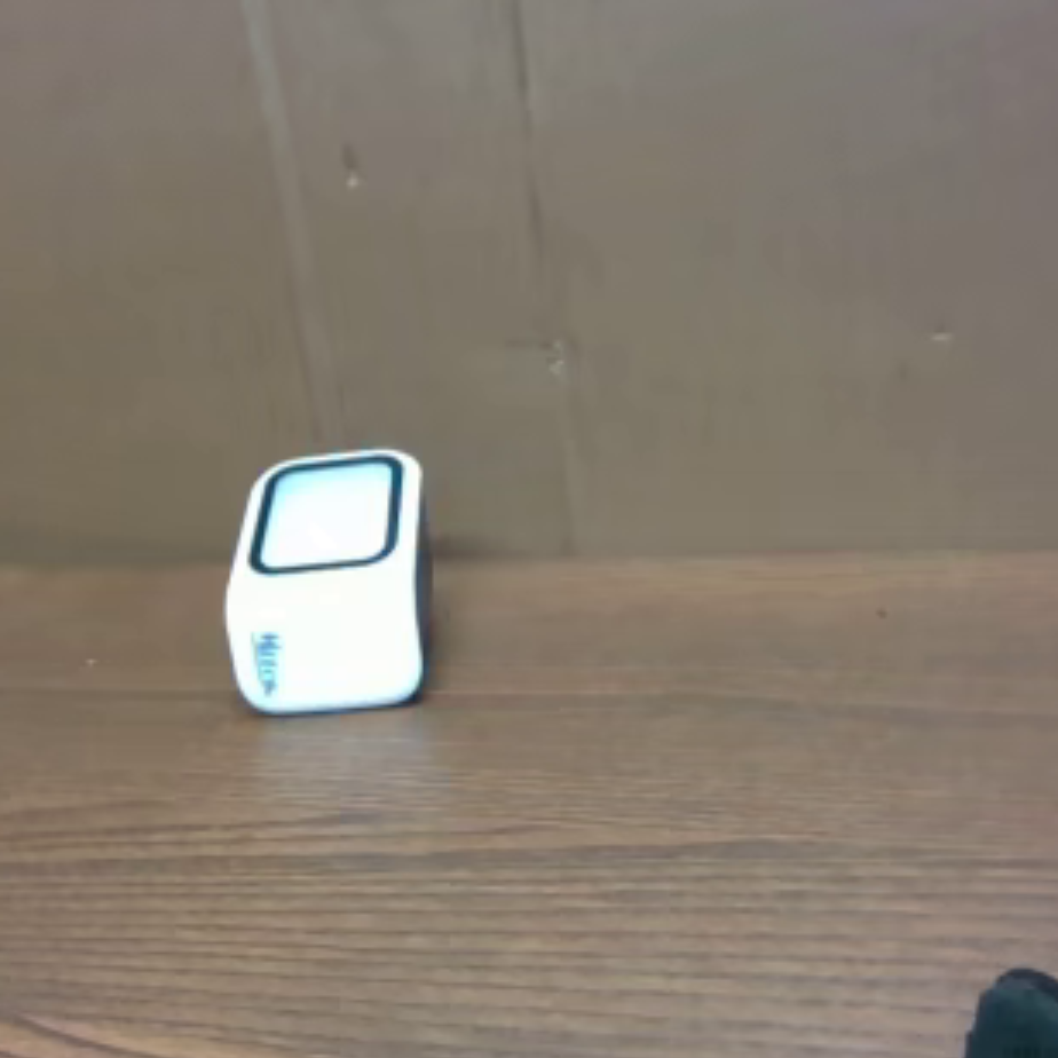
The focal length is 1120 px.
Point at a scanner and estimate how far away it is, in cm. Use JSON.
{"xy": [324, 589], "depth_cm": 50.8}
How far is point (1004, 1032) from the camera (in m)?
0.09
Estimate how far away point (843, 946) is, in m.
0.35
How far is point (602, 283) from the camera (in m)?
0.58
